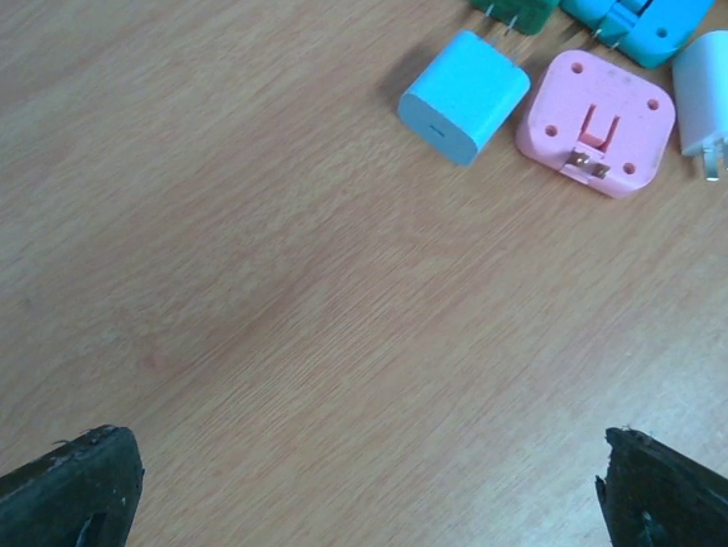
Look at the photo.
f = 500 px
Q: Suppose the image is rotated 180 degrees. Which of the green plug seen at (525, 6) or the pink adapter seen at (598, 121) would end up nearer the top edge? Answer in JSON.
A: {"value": "the pink adapter"}
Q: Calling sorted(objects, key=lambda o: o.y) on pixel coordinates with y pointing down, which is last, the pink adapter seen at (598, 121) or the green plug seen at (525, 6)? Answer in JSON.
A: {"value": "the pink adapter"}
